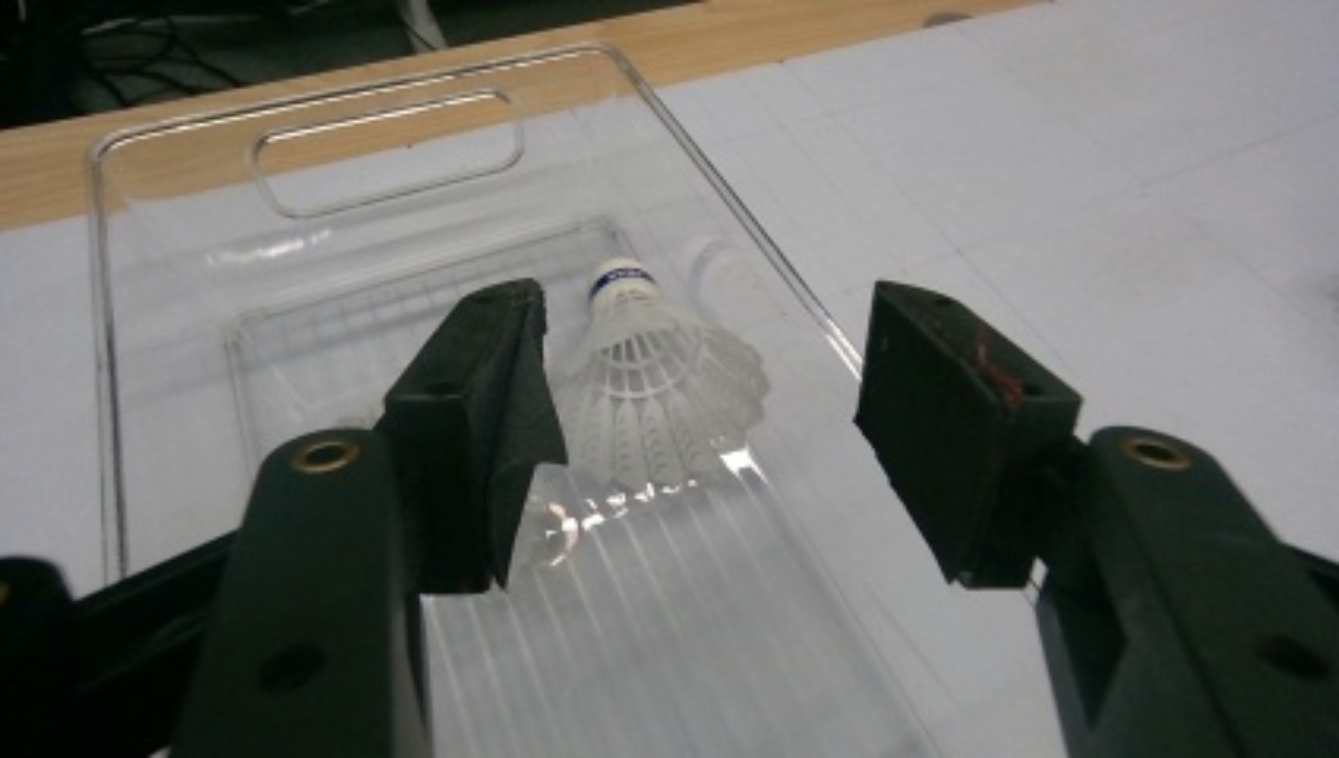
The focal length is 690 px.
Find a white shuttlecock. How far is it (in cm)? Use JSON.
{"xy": [661, 390], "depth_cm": 23.2}
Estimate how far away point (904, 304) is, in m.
0.102
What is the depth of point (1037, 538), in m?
0.082
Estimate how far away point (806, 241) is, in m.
0.294
